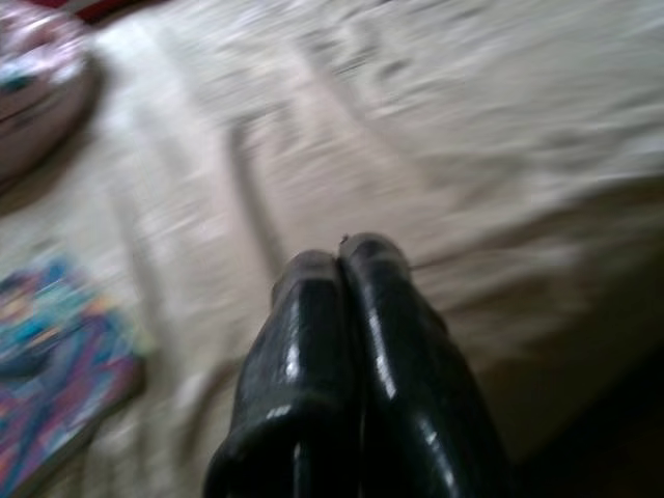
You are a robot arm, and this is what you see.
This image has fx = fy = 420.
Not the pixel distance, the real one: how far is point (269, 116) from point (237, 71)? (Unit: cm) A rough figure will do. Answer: approx. 15 centimetres
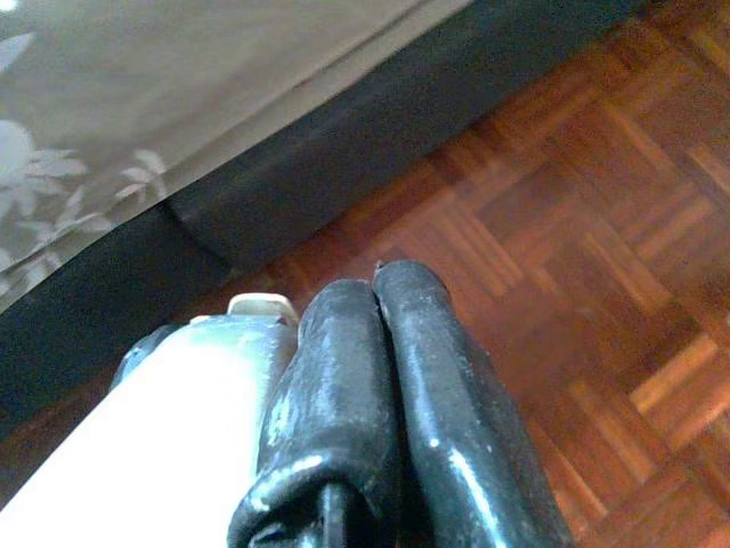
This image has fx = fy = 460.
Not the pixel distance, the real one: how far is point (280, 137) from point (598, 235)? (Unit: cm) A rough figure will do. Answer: approx. 48 centimetres
